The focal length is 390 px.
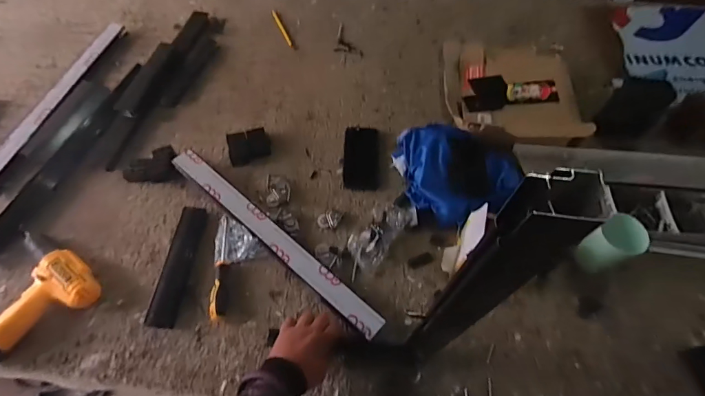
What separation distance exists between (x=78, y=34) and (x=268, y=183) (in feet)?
2.443

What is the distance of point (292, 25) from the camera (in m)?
1.102

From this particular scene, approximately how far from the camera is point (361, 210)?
32.15 inches

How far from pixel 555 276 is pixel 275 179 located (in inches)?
23.01

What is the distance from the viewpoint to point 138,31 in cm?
108.6

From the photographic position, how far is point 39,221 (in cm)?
77.7

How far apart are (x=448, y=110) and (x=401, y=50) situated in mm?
246

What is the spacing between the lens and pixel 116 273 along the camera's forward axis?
0.729 meters

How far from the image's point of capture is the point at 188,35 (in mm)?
1065

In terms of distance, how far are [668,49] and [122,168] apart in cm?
142.8

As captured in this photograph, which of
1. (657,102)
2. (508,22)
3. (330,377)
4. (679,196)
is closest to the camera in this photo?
(330,377)

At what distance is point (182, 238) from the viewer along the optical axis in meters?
0.761

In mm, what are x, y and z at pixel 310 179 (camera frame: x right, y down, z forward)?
(-93, -42, 856)

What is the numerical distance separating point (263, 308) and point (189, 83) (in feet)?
2.048

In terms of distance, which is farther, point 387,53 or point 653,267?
point 387,53

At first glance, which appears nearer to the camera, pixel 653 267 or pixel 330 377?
pixel 330 377

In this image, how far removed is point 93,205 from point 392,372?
0.684 metres

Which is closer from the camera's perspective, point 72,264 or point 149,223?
point 72,264

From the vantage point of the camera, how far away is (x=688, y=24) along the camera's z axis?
3.667 ft

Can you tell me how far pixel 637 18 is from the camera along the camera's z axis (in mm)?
1100

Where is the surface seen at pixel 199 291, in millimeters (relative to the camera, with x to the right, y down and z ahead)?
(-281, 173, 717)

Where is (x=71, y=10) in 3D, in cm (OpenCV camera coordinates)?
(-81.5, -54.5, 113.4)

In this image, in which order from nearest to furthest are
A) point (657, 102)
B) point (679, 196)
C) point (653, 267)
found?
1. point (653, 267)
2. point (679, 196)
3. point (657, 102)
